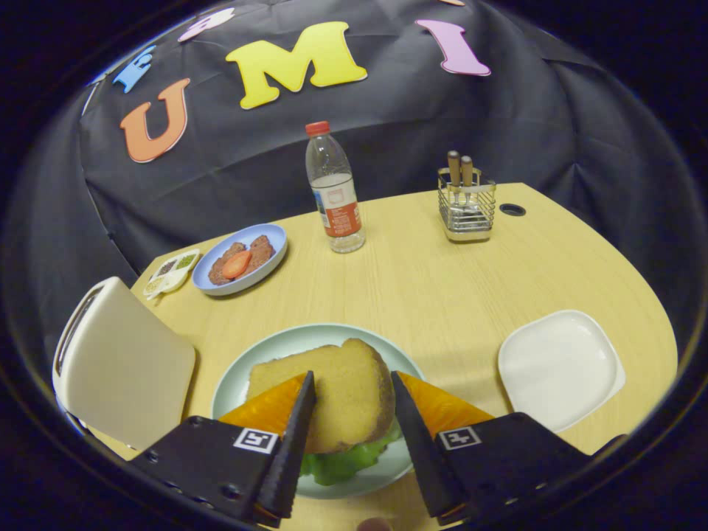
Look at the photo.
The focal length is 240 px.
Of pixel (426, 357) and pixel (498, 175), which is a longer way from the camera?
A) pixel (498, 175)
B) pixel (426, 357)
A)
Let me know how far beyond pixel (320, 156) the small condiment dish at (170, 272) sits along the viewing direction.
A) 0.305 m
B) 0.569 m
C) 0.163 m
C)
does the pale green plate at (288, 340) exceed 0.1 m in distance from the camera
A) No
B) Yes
B)
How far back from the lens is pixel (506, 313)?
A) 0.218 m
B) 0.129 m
A)
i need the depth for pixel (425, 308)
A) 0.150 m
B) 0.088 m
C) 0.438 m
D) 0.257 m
D)
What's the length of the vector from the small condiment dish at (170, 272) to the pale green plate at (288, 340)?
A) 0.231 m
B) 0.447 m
B)
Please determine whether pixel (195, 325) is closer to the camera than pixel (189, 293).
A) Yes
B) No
A)
